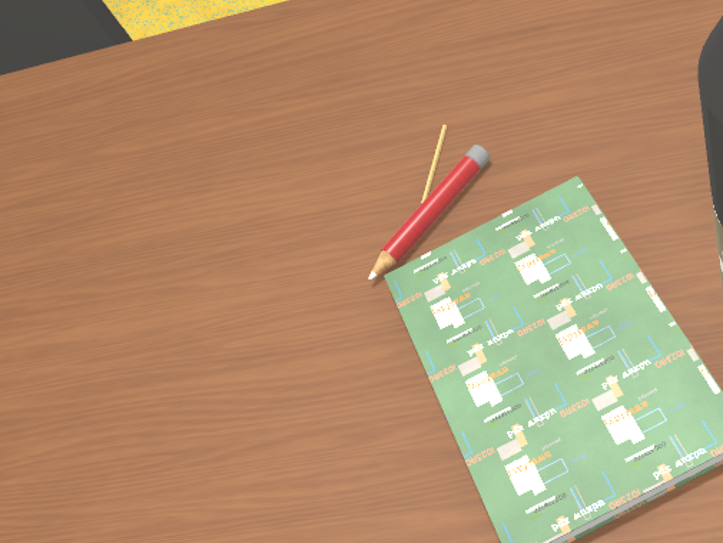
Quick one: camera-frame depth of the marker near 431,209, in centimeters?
65.6 cm.

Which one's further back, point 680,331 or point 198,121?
Point 198,121.

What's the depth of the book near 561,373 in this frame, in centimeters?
55.1 cm.

